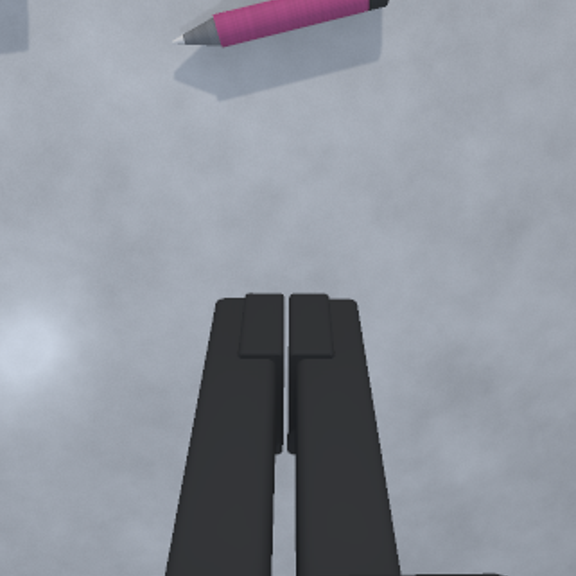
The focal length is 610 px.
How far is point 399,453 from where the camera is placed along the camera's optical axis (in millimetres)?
379

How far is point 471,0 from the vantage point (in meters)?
0.273

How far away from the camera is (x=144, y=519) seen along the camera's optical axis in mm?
378

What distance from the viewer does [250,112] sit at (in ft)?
0.935

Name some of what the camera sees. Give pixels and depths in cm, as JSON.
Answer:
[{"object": "marker", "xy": [289, 13], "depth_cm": 25.5}]

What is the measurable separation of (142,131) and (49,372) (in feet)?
0.453

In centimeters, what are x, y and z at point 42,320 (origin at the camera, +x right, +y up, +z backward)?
(-12.4, -1.5, -31.8)

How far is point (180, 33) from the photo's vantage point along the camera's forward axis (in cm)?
26.7

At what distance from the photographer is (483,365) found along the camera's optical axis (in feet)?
1.180

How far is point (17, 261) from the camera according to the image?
0.998 ft

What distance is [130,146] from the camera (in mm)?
286

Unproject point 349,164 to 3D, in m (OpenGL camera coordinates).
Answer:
(0.031, 0.063, -0.301)
